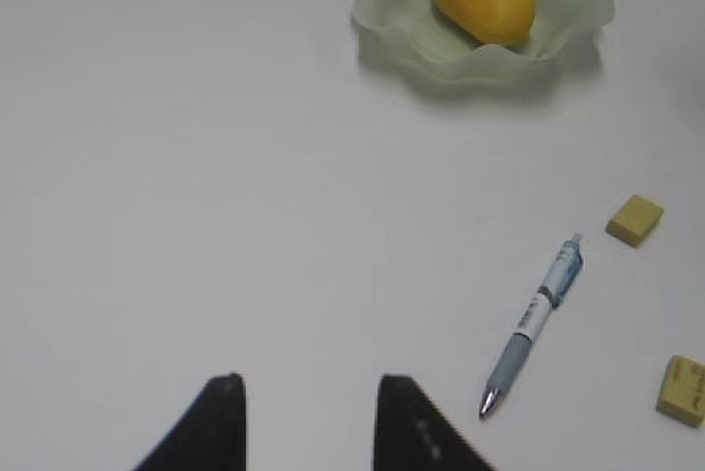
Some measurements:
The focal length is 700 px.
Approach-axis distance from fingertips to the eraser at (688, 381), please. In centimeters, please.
About 22.7 cm, forward only.
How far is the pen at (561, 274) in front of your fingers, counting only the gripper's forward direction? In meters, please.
0.292 m ahead.
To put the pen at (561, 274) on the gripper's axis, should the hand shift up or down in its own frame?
For pointing at the pen at (561, 274), the required vertical shift in the end effector's frame is down.
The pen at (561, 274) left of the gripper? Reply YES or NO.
NO
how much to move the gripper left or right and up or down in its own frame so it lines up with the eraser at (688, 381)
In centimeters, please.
It's 20.7 cm to the right and 13.5 cm down in the gripper's frame.
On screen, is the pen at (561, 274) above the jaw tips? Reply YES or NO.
YES.
